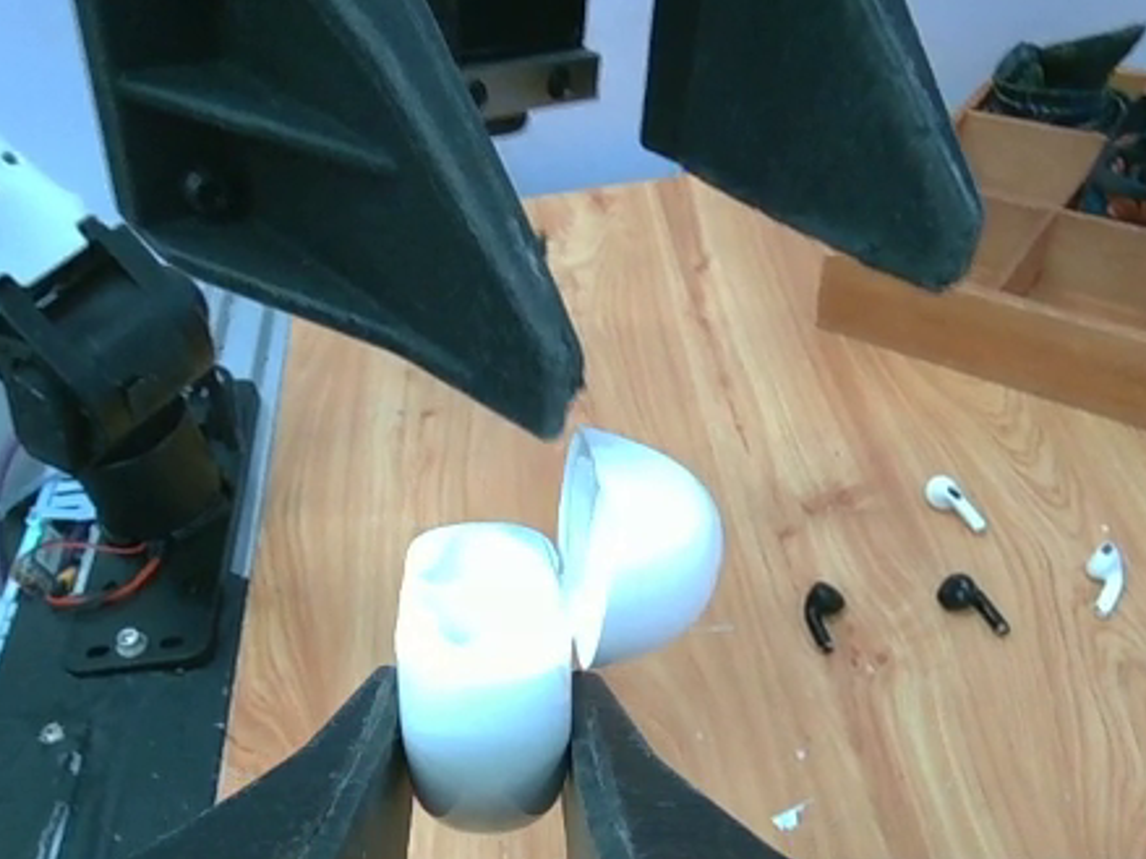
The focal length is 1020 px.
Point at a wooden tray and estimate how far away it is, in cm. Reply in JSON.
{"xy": [1102, 332], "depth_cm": 46.6}
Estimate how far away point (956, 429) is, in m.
0.50
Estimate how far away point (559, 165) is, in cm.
70.4
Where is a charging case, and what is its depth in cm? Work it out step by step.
Pixel: (505, 609)
Opposite edges: (410, 763), (656, 452)
Span in pixels = sqrt((656 - 410)^2 + (763 - 452)^2) = 397 px
Physical span ≈ 4.6 cm
Distance = focal length * physical span / span in pixels = 1020 * 4.6 / 397 = 11.8 cm
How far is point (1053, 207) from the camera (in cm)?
53.1
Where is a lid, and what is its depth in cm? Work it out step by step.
Pixel: (638, 536)
Opposite edges: (639, 445), (639, 654)
Span in pixels = 654 - 445 = 209 px
Physical span ≈ 2.5 cm
Distance = focal length * physical span / span in pixels = 1020 * 2.5 / 209 = 12.2 cm
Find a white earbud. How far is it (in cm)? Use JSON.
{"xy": [946, 497], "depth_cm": 46.1}
